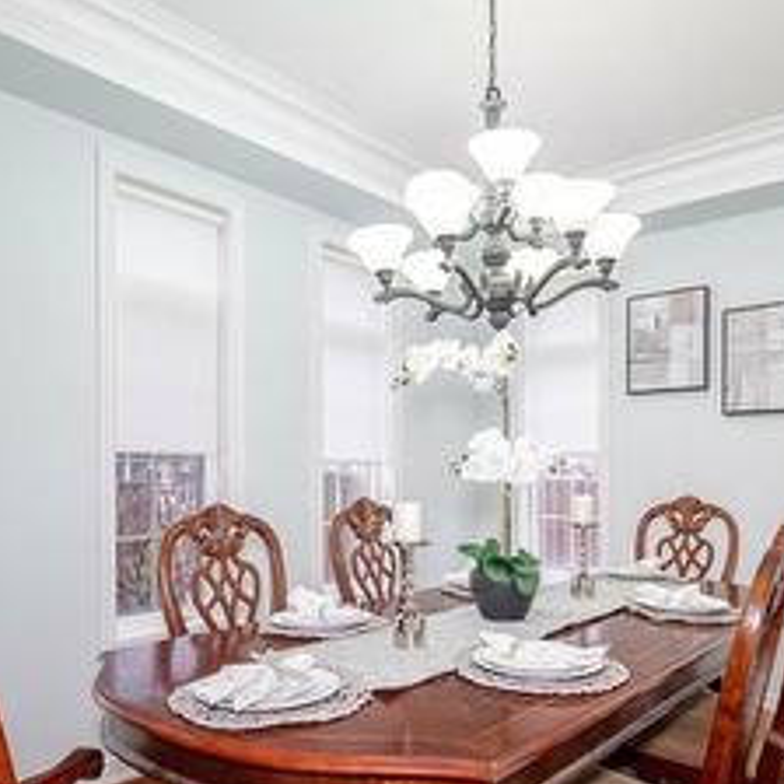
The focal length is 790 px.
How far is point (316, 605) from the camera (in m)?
2.271
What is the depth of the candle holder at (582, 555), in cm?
281.6
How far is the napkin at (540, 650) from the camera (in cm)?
177.0
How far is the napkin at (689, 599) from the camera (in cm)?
246.5
